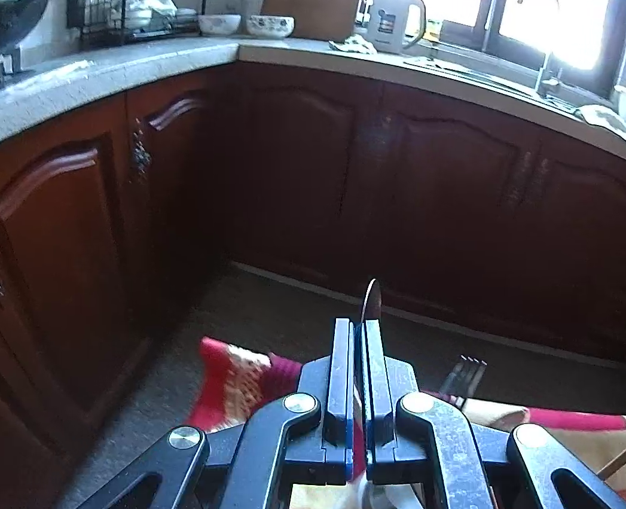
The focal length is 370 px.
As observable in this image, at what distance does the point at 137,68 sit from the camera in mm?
555

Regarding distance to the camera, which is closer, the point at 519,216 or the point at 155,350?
the point at 519,216

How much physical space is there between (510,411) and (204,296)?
39.97 inches

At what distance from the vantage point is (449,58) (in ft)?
3.741

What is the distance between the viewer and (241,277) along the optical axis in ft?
4.159

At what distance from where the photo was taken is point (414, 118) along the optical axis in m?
0.814

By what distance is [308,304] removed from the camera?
120.4 cm

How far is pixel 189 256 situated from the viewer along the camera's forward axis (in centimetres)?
100.7

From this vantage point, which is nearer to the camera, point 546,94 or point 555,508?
point 555,508

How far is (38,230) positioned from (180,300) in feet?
1.879

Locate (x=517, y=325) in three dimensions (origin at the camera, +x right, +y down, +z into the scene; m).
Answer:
(0.648, 0.232, 1.036)

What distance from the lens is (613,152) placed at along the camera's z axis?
646 mm

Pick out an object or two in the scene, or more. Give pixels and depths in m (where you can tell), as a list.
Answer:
- L-shaped counter (77, 84): 0.442 m
- kettle (394, 21): 1.010 m
- metal spoon (370, 302)
- fork (466, 374): 0.226 m

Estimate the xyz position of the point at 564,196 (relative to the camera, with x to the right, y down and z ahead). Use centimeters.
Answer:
(63.5, -14.6, 77.1)

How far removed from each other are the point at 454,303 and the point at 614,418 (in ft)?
2.540

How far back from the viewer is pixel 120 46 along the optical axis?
0.820 meters
